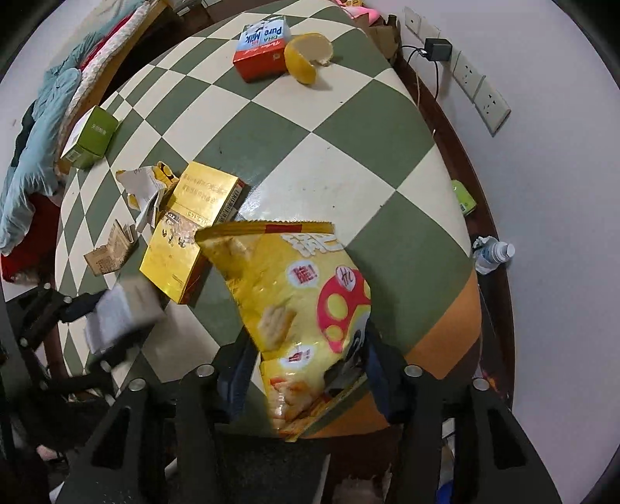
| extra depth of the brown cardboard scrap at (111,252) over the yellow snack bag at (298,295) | 0.103 m |
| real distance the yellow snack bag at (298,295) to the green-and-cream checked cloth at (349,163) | 0.107 m |
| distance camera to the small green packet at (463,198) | 0.471 m |
